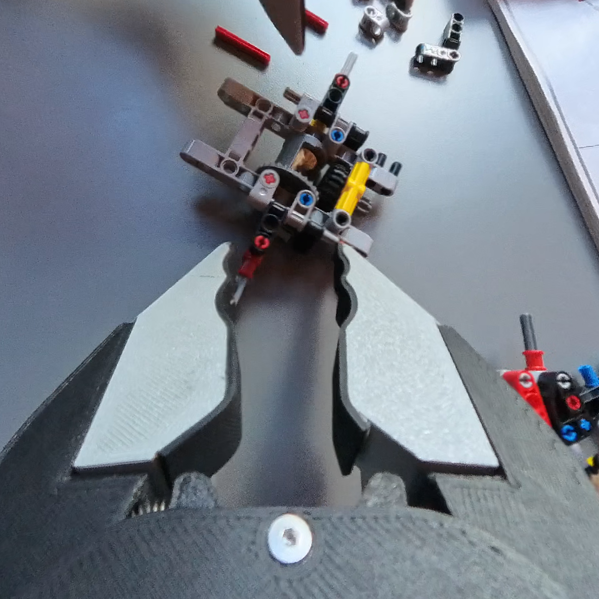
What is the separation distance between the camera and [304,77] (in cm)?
18.7

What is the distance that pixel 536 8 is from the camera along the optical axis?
8.60 inches

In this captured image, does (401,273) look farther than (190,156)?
Yes

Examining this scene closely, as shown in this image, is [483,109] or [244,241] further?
[483,109]

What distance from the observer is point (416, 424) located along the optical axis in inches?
2.81

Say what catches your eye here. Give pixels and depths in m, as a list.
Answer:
- black connector [439, 49]: 0.195 m

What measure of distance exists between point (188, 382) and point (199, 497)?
25 mm

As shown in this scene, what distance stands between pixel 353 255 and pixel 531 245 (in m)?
0.114

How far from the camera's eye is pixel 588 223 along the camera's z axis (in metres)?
0.192

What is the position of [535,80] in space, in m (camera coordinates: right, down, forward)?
(0.130, -0.121, 0.204)

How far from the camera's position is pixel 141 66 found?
17.3 cm

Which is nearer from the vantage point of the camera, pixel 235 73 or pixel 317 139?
pixel 317 139

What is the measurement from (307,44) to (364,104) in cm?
4.5

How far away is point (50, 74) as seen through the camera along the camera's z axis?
0.541 ft

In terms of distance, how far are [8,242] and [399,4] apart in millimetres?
185

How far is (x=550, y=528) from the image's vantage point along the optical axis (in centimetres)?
5.8

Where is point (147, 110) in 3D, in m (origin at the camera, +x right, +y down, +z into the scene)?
(-0.072, -0.090, 0.169)

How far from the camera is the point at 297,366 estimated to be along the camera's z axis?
6.03 inches
